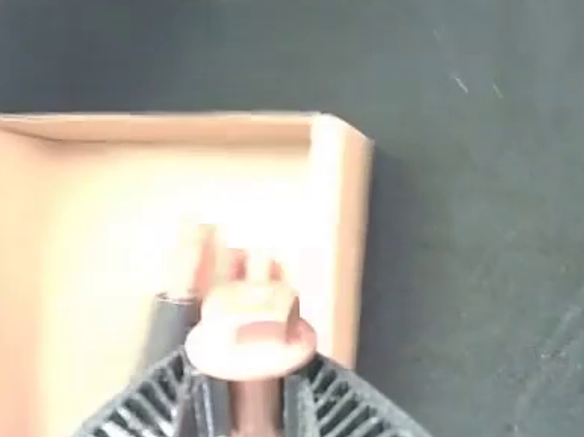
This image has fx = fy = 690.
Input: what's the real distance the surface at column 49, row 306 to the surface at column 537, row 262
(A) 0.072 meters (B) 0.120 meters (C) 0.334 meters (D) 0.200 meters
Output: D
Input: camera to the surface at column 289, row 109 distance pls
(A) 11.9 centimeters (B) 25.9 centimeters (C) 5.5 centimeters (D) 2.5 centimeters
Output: B
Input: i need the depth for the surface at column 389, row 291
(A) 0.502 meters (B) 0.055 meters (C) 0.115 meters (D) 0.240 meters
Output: D
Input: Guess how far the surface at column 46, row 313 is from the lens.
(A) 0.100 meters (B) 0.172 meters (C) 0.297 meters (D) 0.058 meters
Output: C
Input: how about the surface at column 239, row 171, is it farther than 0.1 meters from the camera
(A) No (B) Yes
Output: B
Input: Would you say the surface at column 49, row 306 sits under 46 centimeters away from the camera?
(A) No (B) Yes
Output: B
